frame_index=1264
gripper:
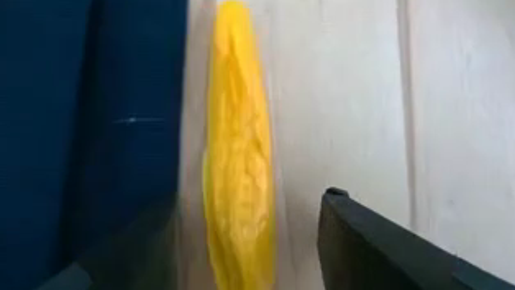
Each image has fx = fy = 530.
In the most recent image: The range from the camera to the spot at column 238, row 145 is 106 mm.
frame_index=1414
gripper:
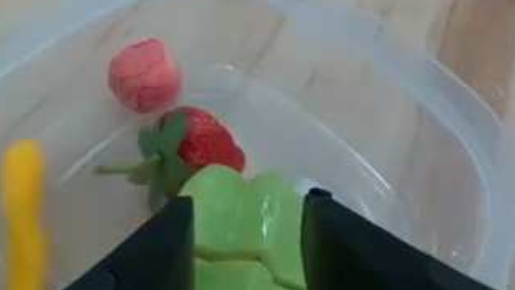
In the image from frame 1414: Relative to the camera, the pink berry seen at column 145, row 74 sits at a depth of 203 mm.
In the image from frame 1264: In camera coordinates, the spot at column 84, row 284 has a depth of 66 mm.
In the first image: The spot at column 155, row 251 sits 79 mm from the camera.
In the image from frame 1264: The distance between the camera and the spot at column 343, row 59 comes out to 125 mm.
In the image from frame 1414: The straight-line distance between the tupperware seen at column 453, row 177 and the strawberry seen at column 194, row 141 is 119 mm.
